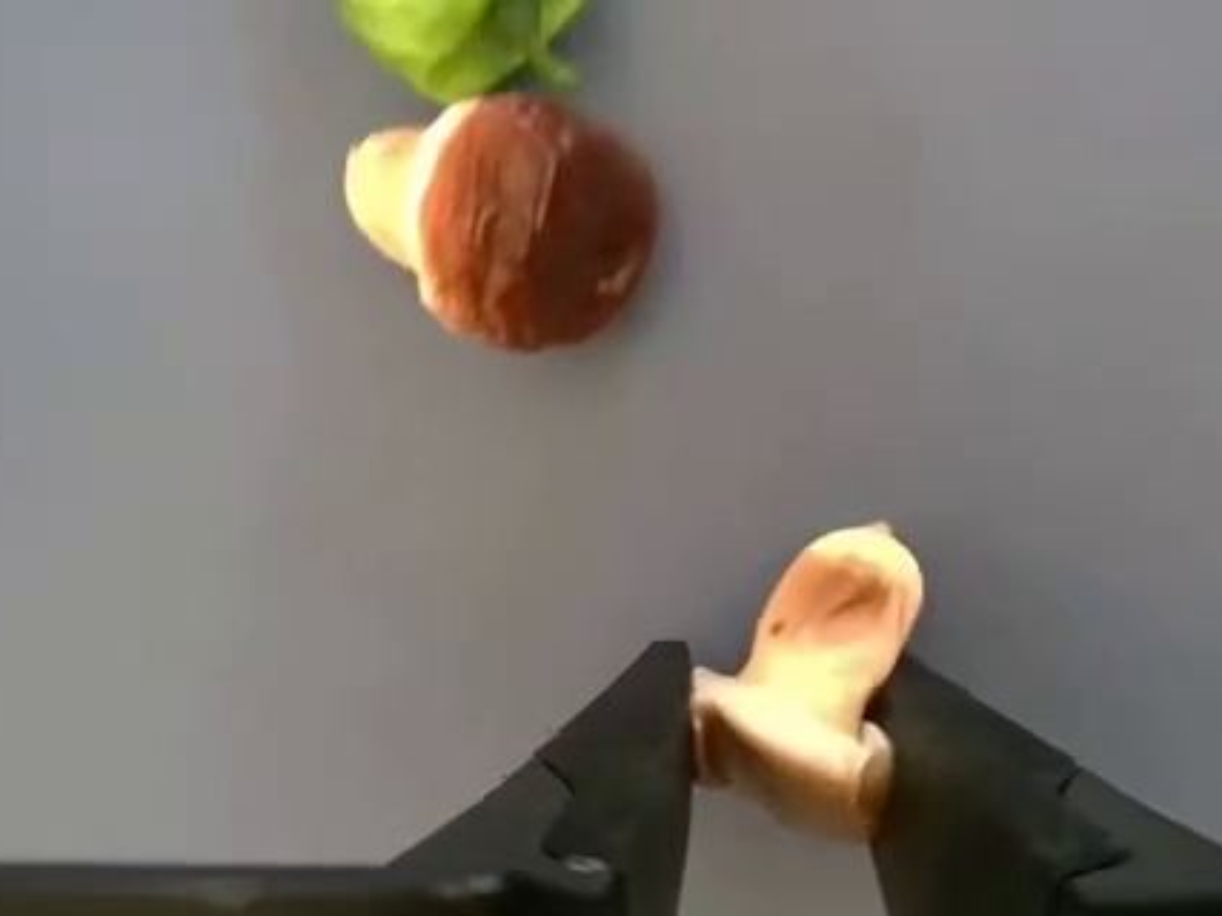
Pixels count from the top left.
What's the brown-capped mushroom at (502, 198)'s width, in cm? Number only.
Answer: 2.5
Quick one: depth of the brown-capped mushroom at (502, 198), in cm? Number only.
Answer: 8.9
